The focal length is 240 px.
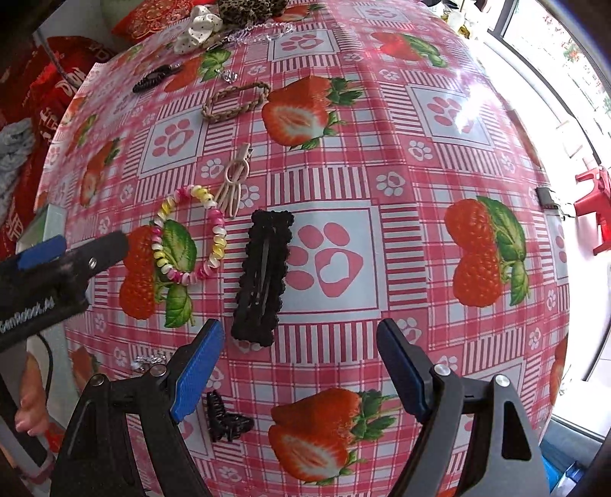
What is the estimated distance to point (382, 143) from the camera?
145mm

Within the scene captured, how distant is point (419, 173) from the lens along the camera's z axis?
0.139 m

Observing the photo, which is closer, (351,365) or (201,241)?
(351,365)

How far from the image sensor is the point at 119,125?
19.6 cm

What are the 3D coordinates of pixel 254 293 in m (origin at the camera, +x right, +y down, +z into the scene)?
(-0.026, 0.019, 0.136)

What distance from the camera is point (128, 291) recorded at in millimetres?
156

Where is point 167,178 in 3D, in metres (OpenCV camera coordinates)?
(-0.110, -0.069, 0.166)

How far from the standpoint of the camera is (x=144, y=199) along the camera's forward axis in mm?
167

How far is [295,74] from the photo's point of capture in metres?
0.167

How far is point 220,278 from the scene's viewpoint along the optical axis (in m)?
0.147

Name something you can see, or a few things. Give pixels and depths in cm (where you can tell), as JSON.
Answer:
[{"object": "black snap clip", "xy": [264, 279], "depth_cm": 13.7}, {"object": "brown braided bracelet", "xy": [237, 101]}, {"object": "spiral bracelet", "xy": [187, 237]}, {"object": "beige clip", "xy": [233, 180], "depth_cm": 15.3}]

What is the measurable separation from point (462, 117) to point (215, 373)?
0.286m

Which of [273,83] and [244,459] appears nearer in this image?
[244,459]

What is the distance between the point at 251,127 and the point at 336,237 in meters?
0.112

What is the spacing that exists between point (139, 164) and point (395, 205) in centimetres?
22.7

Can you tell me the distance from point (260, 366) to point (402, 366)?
8.8 cm

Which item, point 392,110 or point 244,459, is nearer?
point 244,459

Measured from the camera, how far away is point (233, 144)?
0.162m
